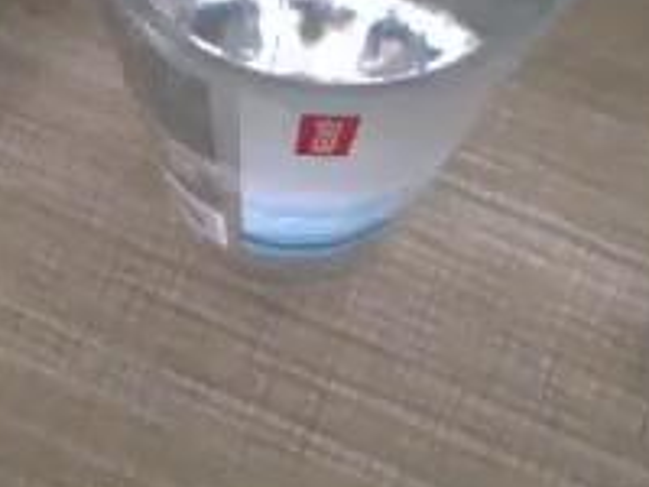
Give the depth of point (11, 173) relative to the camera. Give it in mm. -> Around 245 millimeters.
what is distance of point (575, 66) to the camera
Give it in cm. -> Around 26.0 centimeters.
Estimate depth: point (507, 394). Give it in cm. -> Around 24.8 centimeters.
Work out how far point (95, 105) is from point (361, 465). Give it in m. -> Around 0.103 meters.
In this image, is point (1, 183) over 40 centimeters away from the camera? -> No.
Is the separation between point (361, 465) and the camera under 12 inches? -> Yes.
